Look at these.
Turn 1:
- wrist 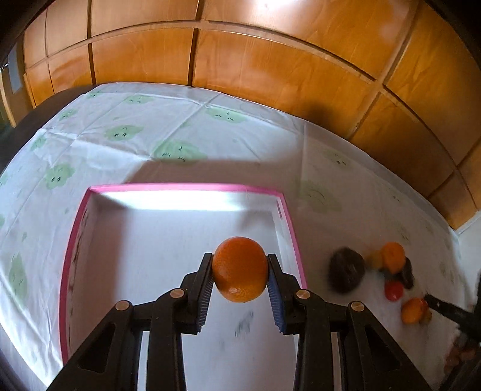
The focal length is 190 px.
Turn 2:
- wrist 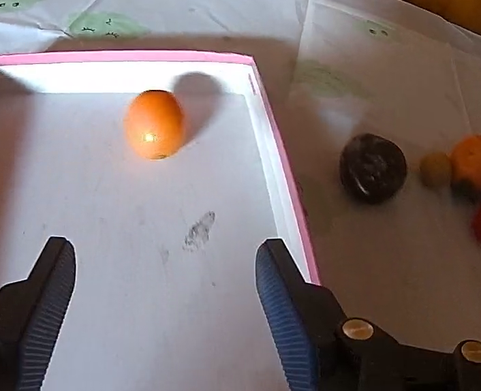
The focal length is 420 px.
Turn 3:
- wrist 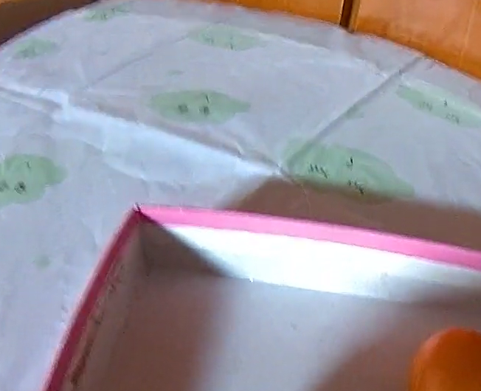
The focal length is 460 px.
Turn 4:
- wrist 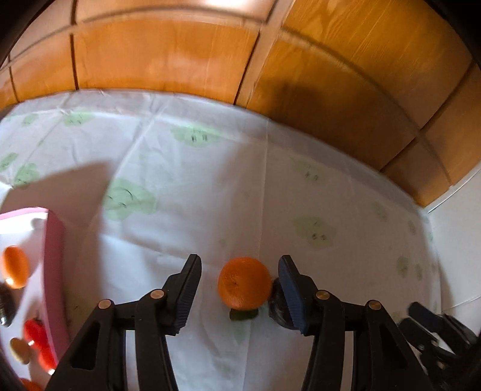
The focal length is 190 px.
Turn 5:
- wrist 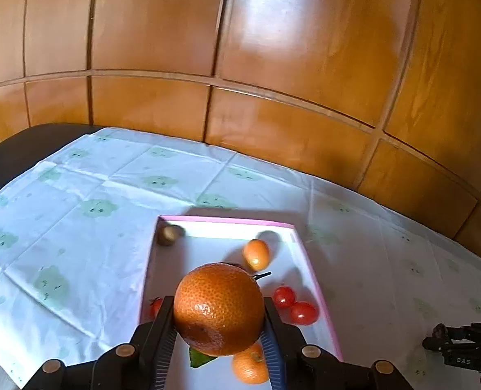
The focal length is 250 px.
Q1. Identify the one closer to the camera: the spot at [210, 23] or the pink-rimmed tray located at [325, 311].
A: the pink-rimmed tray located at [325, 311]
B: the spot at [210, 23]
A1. A

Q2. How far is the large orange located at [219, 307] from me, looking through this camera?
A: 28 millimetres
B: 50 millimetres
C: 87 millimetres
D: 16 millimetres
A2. C

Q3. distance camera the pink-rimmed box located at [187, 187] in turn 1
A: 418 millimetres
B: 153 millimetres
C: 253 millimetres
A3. B

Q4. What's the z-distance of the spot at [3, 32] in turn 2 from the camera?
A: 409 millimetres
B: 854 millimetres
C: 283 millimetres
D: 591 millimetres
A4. C

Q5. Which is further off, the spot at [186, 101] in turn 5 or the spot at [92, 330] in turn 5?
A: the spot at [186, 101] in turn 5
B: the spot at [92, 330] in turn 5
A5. A

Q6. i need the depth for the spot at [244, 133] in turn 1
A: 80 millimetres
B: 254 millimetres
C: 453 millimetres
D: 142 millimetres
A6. B

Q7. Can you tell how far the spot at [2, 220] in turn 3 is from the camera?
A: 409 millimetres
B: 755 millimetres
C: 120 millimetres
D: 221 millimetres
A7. D

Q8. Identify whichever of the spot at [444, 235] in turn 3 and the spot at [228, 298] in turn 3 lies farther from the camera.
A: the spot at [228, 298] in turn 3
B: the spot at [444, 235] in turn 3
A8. B

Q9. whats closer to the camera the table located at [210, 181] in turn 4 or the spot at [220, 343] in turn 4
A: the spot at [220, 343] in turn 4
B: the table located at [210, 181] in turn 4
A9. A

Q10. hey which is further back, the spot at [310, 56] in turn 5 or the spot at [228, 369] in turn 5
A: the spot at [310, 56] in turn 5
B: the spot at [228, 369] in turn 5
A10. A

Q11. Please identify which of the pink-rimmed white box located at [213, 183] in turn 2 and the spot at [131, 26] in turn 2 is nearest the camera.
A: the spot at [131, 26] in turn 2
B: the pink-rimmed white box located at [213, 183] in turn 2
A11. B

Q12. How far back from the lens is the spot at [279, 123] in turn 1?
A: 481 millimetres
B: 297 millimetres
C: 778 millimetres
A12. B

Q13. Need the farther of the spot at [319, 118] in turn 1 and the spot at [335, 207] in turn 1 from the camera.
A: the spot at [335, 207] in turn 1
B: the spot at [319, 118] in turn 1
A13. B

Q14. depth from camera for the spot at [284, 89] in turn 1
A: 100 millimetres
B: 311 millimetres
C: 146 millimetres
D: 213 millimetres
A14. B

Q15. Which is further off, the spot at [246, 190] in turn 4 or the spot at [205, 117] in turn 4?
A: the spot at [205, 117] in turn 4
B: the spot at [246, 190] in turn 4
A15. A

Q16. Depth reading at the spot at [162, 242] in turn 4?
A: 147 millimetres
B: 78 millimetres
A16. A

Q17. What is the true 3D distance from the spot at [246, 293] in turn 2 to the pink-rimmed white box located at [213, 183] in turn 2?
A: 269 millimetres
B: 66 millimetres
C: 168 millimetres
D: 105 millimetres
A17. B

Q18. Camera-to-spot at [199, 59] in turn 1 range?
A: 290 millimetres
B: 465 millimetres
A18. A

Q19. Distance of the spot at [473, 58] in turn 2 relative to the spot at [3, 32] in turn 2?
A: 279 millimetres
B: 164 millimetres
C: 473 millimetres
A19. C

